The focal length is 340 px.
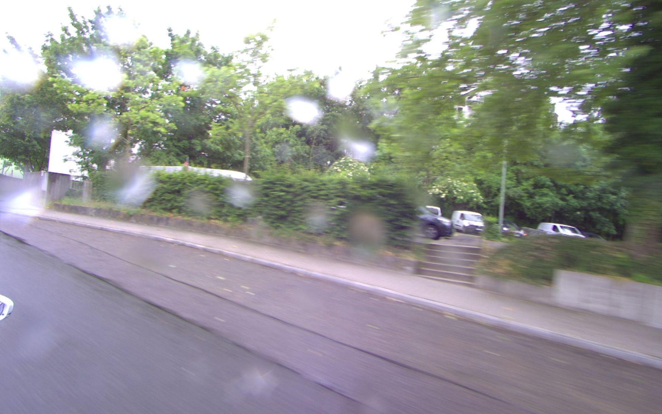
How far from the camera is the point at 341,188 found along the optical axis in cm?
1057

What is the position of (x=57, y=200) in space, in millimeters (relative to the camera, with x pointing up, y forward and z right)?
(804, 18191, -14690)

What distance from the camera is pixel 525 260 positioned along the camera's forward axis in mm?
7841

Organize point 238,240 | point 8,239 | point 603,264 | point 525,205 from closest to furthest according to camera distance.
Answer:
1. point 603,264
2. point 8,239
3. point 238,240
4. point 525,205

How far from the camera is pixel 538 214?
30516mm

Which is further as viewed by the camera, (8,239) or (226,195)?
(226,195)

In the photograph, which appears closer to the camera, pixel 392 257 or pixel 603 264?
pixel 603 264

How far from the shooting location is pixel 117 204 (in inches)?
584

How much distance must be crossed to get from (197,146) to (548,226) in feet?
94.2

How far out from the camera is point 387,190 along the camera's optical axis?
9852mm

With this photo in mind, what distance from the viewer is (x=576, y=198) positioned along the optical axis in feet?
101

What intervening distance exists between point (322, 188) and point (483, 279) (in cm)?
540

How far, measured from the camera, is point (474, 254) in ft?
30.7

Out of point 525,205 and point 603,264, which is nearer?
point 603,264

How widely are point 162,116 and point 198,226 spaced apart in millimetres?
8318

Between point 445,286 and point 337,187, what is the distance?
4429 millimetres

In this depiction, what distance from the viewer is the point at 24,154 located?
36.8m

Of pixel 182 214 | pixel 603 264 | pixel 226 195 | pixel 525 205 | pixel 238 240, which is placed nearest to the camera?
pixel 603 264

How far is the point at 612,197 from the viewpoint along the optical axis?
28.2m

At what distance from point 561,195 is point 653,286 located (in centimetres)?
2772

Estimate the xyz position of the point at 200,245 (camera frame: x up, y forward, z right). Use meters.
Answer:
(-0.83, 10.05, -3.90)

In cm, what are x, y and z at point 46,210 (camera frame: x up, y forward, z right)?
(26, 1625, -1369)

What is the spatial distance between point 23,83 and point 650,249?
87.1 ft
